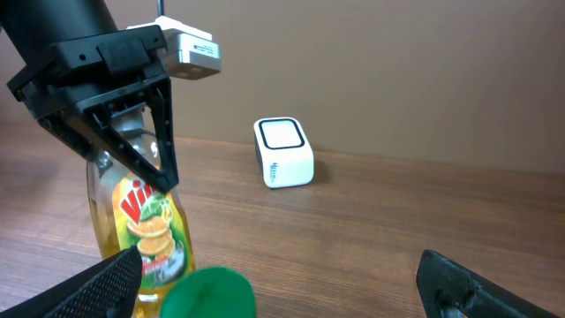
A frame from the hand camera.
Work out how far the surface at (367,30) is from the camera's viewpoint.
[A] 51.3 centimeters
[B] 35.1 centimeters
[A] 51.3 centimeters
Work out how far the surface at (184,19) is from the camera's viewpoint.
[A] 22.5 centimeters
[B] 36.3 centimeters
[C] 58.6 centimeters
[C] 58.6 centimeters
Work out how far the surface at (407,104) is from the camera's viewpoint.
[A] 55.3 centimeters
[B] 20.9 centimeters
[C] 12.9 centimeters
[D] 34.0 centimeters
[A] 55.3 centimeters
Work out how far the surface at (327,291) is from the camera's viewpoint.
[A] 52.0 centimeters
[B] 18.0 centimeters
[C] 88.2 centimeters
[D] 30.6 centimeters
[D] 30.6 centimeters
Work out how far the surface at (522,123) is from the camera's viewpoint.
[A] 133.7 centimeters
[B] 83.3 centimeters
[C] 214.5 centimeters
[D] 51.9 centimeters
[D] 51.9 centimeters
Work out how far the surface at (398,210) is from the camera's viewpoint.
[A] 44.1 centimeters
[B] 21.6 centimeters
[A] 44.1 centimeters
